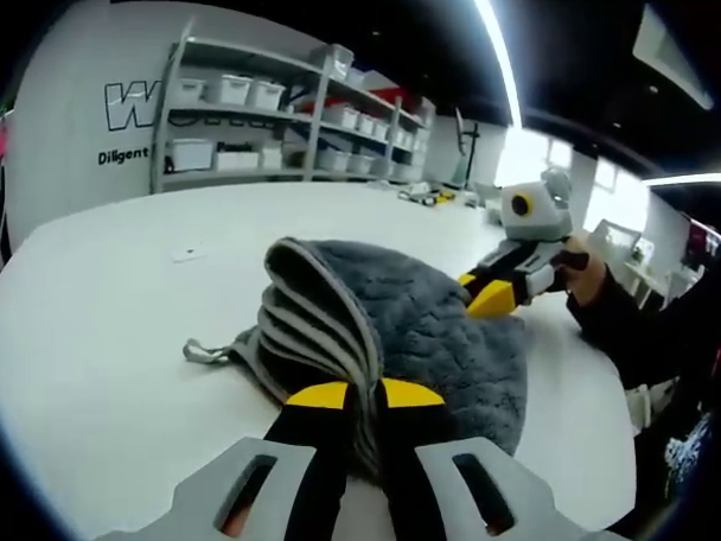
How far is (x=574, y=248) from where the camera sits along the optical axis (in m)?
0.195

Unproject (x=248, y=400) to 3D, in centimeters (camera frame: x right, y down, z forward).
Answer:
(-7.5, 8.7, 14.1)

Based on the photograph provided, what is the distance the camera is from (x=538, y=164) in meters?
4.179

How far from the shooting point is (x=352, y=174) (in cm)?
333.5

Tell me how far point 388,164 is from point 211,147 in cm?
278.2

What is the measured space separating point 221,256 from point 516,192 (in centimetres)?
38.6

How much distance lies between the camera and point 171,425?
101 mm

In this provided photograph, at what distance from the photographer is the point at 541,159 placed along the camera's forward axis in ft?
13.493

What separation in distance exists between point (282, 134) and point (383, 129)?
1499mm

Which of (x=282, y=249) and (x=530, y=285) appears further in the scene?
(x=530, y=285)

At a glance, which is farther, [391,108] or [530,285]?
[391,108]

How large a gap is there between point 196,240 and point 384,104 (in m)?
3.599

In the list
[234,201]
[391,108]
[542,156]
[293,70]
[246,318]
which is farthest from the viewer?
[542,156]

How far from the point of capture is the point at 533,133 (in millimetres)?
4034

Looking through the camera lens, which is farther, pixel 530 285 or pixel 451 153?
pixel 451 153

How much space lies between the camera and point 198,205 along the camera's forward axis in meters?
0.551

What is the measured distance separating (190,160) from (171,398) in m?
2.262

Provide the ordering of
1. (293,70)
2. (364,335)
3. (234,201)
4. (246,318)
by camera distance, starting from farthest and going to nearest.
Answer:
(293,70), (234,201), (246,318), (364,335)

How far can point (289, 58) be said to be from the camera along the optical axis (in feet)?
5.408

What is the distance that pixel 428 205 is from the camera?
1.095m

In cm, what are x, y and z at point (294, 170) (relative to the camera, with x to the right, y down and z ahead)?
(-70.2, -106.8, 247.4)

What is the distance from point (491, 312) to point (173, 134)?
8.895 ft

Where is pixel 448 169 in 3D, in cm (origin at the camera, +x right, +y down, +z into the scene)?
(208.7, -239.4, 535.1)
